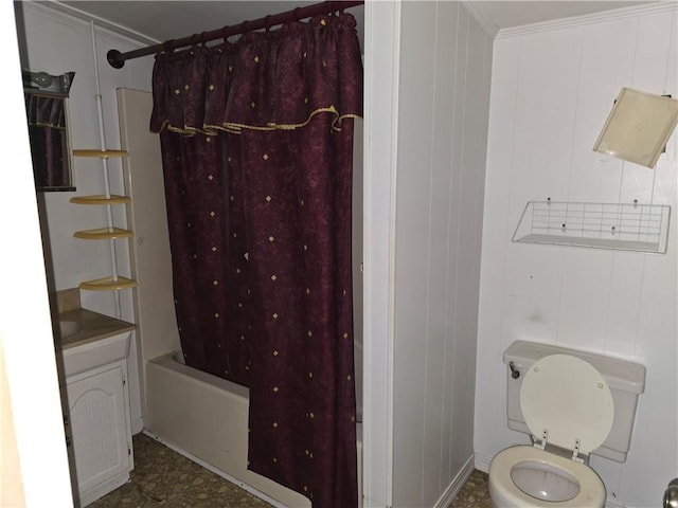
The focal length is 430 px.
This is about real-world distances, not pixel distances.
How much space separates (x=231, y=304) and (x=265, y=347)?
18.6 inches

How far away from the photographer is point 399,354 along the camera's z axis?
5.10 ft

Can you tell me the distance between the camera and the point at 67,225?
7.33ft

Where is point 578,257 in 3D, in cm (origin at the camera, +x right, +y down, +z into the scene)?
(110, 2, 198)

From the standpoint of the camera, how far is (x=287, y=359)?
78.2 inches

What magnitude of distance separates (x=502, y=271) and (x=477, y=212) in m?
0.33

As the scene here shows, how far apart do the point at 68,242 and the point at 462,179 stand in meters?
1.99

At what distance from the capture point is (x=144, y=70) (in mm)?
2551

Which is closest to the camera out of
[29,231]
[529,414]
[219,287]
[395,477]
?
[29,231]

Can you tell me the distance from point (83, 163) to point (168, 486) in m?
1.72

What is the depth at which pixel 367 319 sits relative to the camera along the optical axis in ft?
5.12

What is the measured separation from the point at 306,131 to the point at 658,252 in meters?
1.50

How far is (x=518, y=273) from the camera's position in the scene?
214 centimetres

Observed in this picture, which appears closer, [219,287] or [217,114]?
[217,114]

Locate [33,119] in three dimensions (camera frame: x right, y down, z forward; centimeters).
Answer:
(-141, -62, 200)

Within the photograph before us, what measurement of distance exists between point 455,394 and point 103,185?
84.3 inches

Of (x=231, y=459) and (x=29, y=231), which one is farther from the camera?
(x=231, y=459)

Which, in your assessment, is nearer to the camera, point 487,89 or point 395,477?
point 395,477

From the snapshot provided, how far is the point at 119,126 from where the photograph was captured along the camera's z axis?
2416mm

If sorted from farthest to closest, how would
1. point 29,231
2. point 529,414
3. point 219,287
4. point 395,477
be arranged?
point 219,287 → point 529,414 → point 395,477 → point 29,231

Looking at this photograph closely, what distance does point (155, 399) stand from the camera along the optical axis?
2523 mm

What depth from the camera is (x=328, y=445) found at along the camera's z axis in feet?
6.00

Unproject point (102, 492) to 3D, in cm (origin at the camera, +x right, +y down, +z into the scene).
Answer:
(-116, 117, 212)
